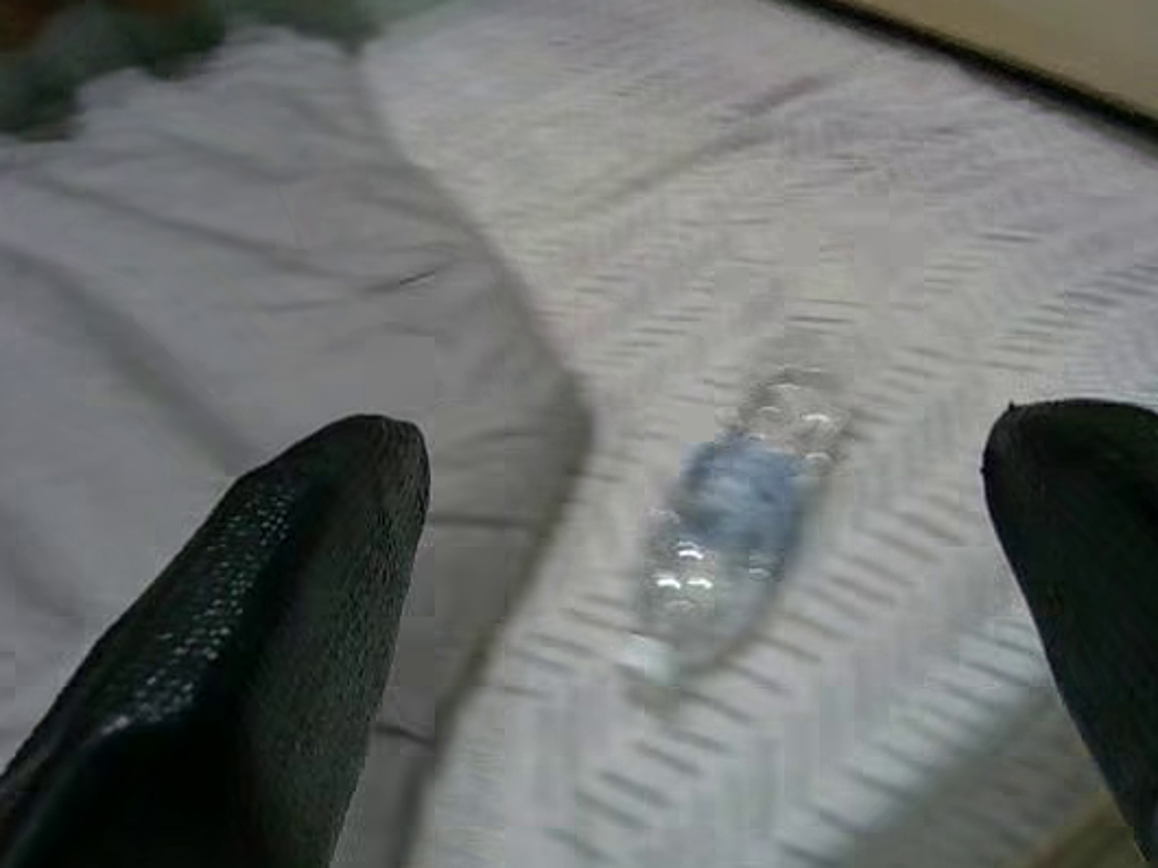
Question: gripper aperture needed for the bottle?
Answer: 66 millimeters

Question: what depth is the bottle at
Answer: 417 millimeters

